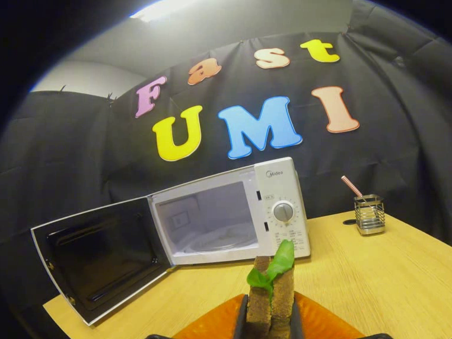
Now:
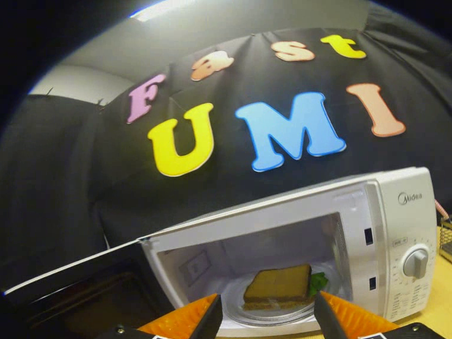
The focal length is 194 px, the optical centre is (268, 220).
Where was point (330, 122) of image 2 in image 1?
[291, 121]
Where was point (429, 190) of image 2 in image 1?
[290, 170]
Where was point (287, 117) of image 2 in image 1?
[257, 117]
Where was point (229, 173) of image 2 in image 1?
[211, 159]
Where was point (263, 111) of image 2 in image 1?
[239, 113]
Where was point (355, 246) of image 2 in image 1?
[252, 201]
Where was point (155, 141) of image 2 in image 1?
[157, 133]
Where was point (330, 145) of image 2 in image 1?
[289, 139]
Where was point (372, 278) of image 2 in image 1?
[265, 223]
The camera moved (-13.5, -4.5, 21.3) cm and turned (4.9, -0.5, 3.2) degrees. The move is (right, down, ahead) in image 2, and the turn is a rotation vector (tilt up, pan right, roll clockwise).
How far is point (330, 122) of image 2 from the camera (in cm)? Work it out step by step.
Same point in image 1: (291, 121)
Lens distortion: too large to triangulate
Depth ≈ 56.4 cm
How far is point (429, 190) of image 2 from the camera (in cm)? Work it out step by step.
Same point in image 1: (290, 170)
Lens distortion: too large to triangulate
Depth ≈ 15.2 cm
